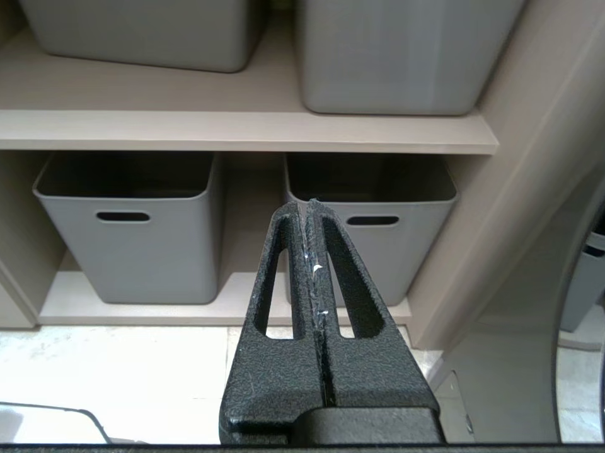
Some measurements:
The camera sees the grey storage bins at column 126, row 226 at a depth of 0.597 meters.
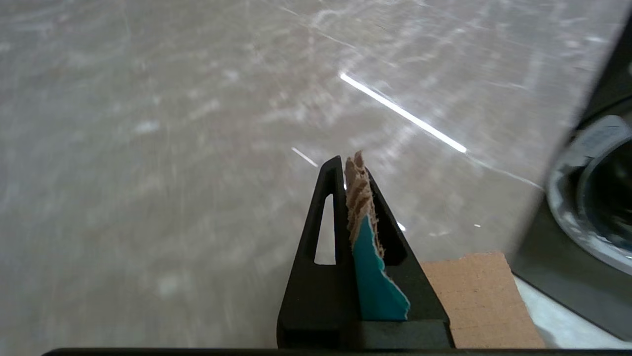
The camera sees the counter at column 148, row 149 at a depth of 0.212 meters.
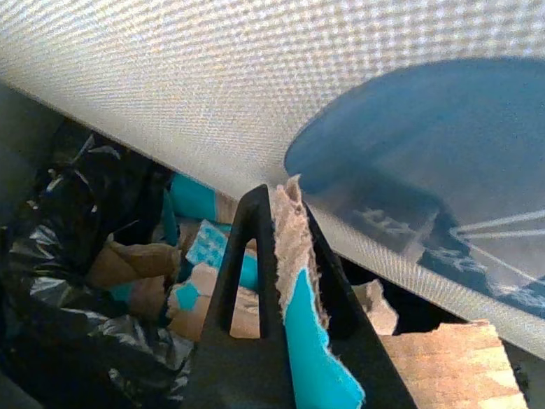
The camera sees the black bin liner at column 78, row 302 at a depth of 0.222 meters.
